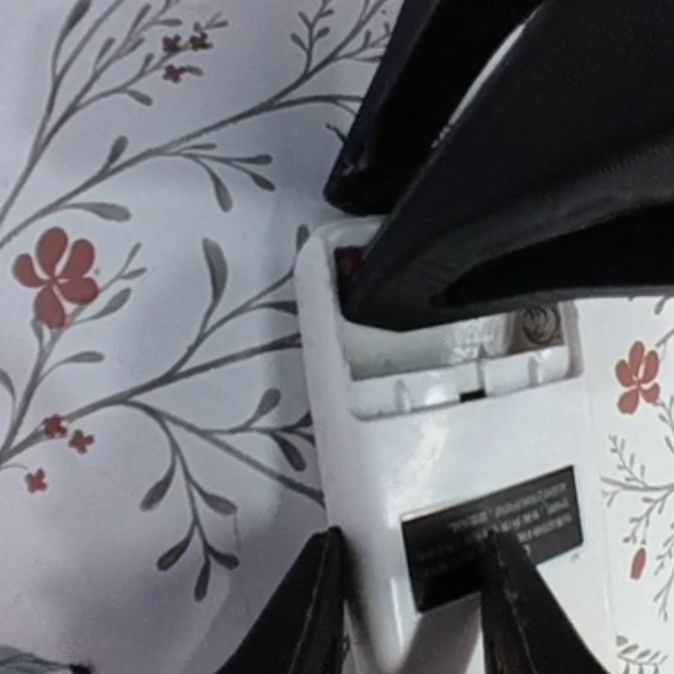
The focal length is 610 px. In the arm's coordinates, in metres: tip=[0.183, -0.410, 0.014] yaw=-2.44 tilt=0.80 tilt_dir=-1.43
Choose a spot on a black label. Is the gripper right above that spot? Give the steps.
Black label: at (536, 511)
Spot straight below the gripper: (413, 556)
Error right in the image ~ 0.023 m
Error up in the image ~ 0.005 m
Image right, in the arm's axes = (cos(yaw), sin(yaw)) = (cos(-2.44), sin(-2.44)) = (-0.764, -0.645)
Image up, in the arm's axes = (-sin(yaw), cos(yaw)) = (0.645, -0.764)
Move = error right * image right + error up * image up = 0.023 * (-0.764, -0.645) + 0.005 * (0.645, -0.764) = (-0.014, -0.019) m
New position = tip + move = (0.183, -0.410) + (-0.014, -0.019) = (0.169, -0.429) m
Length of the move = sqrt((-0.014)**2 + (-0.019)**2) = 0.024 m
Lined up (within 0.02 m)? 0.024 >= 0.02, so no
